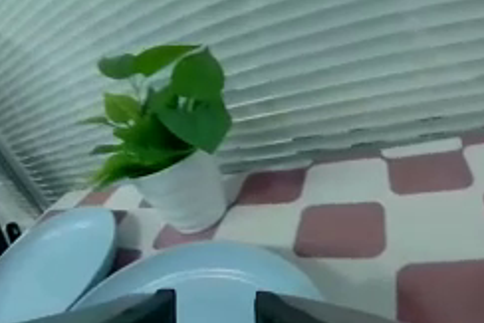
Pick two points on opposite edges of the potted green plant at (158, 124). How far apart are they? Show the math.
Actual span ≈ 17.2 cm
Opposite edges: (158, 46), (158, 209)
Span in pixels = 209 - 46 = 163 px
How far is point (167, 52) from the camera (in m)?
0.301
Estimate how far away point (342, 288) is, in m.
0.210
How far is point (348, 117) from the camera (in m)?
0.354
